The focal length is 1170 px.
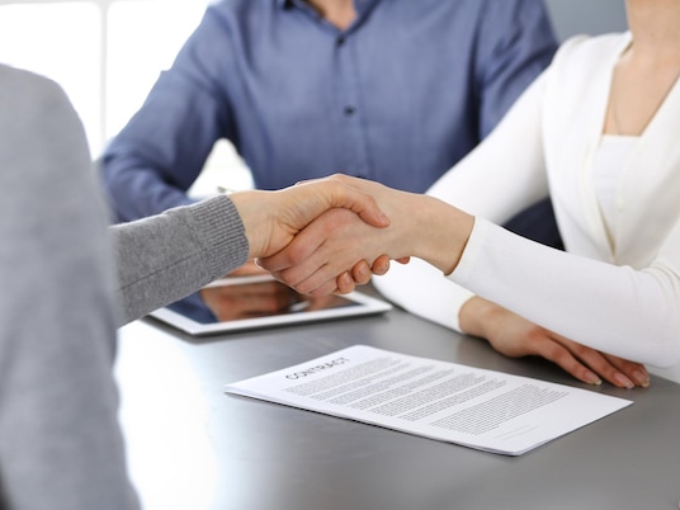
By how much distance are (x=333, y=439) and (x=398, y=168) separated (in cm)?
146

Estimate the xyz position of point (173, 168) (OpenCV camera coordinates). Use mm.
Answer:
(-378, -197, 2639)

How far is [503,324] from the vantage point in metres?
1.64

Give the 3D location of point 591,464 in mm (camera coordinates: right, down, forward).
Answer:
(265, 221, 1226)

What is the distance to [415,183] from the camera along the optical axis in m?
2.69

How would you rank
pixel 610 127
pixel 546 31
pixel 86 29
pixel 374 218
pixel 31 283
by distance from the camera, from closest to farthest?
pixel 31 283 → pixel 374 218 → pixel 610 127 → pixel 546 31 → pixel 86 29

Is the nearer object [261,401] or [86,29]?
[261,401]

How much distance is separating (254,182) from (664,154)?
1.24m

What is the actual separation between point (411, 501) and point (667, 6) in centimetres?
104

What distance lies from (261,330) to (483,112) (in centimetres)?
104

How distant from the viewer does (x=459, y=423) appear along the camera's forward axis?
1.33 metres

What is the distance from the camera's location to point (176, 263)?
121 cm

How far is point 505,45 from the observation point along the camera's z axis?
8.44 feet

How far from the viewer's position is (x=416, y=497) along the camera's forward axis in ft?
3.74

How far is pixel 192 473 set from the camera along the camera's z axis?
1.20 metres

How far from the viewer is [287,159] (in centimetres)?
269

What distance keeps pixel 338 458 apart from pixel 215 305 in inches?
26.3

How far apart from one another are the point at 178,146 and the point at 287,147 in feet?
0.82

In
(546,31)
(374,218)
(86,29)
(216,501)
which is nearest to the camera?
(216,501)

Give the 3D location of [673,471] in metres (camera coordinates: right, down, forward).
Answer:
(0.34, 0.22, 1.21)

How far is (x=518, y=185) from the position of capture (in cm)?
203

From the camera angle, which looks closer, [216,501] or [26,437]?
[26,437]

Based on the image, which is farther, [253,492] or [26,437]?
[253,492]
